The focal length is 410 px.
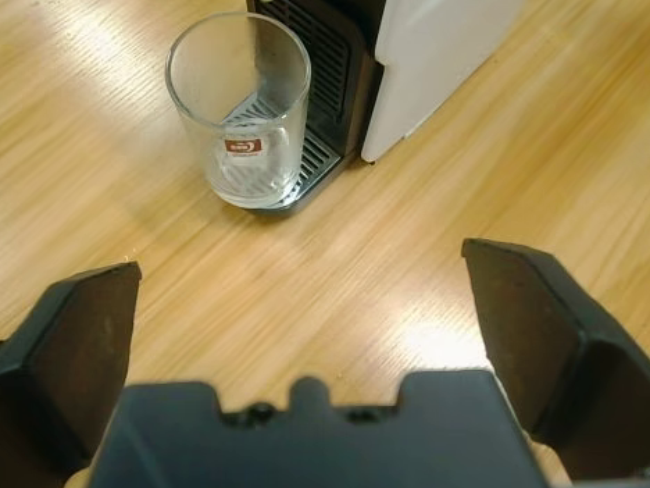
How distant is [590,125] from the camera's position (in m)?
0.366

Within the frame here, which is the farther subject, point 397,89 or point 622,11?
point 622,11

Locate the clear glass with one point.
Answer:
(239, 109)

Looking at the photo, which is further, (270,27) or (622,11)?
(622,11)

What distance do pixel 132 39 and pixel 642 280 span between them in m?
0.441

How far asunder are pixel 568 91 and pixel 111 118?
377mm

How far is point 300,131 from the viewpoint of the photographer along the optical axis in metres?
0.242

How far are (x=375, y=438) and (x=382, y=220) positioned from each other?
0.269 metres

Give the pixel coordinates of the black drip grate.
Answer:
(322,100)

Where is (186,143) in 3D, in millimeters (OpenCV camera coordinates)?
(-106, -76, 321)

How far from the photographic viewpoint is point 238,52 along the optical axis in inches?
9.93

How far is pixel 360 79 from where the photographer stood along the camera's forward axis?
0.772 feet

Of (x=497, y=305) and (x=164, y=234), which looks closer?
(x=497, y=305)

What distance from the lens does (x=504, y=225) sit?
12.65 inches

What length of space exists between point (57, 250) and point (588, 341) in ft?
1.012

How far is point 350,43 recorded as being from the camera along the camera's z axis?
220mm

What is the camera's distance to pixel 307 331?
27.4 cm

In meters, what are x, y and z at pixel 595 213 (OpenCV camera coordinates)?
(0.206, -0.022, 0.333)

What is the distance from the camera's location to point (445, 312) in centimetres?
29.0
